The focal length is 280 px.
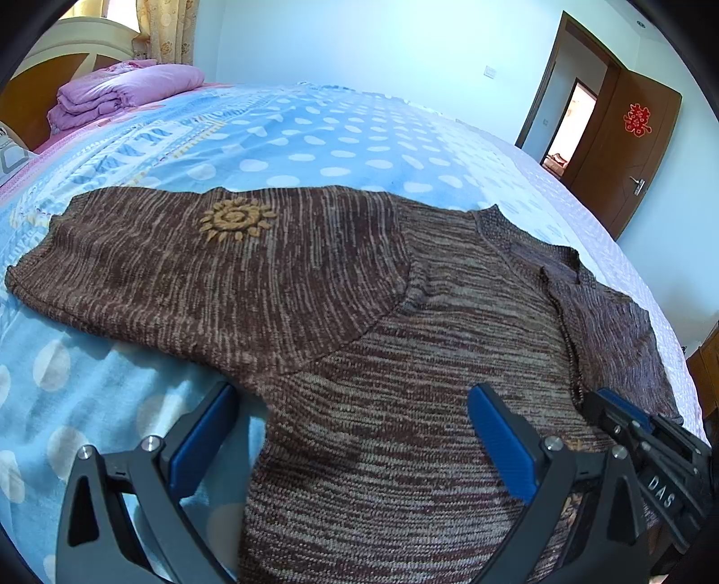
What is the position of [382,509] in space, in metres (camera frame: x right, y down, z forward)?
(0.011, 0.073, 0.080)

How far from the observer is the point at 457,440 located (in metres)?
0.10

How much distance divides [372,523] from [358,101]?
34.47 inches

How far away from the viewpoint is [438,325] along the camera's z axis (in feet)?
0.47

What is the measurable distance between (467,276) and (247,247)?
14.5 centimetres

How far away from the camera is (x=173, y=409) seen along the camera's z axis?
0.09 metres

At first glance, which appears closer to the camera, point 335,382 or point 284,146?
point 335,382

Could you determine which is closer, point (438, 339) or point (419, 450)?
point (419, 450)

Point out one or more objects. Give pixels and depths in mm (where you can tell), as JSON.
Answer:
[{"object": "blue dotted bedspread", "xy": [315, 139], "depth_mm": 324}, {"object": "folded pink blanket", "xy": [126, 92]}, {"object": "brown knit sweater", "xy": [382, 315], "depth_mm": 142}]

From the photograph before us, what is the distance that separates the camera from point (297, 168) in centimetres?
25.4

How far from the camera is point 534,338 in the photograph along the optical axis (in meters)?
0.15

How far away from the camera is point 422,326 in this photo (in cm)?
14.1

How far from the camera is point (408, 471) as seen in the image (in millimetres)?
92

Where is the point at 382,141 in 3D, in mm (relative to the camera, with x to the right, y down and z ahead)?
(47, -249, 359)

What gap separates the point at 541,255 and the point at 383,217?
179mm

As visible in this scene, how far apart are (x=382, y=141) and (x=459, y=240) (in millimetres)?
256

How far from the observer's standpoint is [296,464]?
0.277 ft

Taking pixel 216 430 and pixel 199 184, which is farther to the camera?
pixel 199 184
